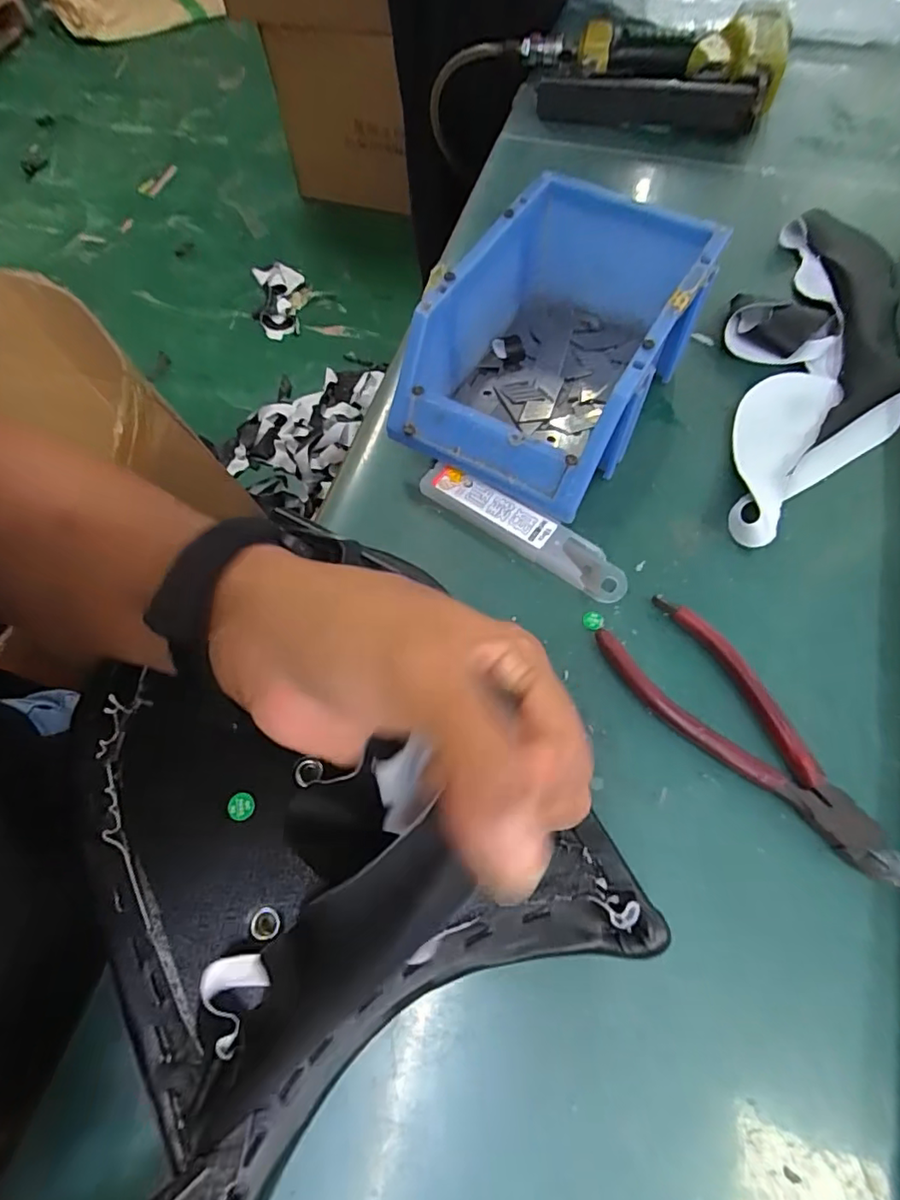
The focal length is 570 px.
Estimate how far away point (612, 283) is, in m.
0.29
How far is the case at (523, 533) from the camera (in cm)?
31.6
